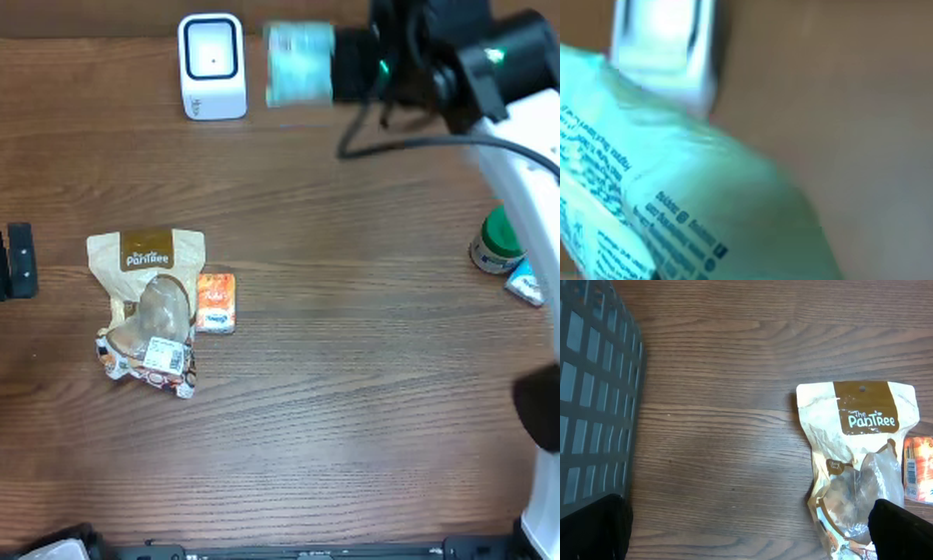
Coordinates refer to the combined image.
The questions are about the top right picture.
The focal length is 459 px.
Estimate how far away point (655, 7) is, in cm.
39.7
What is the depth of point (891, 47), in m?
0.430
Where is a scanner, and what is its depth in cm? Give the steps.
Location: (664, 14)
Edges: (613, 23), (716, 25)
Size in the image = sqrt((716 - 613)^2 + (25 - 23)^2) = 103 px
Actual size: about 9.1 cm
Distance = focal length * actual size / size in the image = 459 * 9.1 / 103 = 40.6 cm
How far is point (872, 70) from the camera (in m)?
0.425
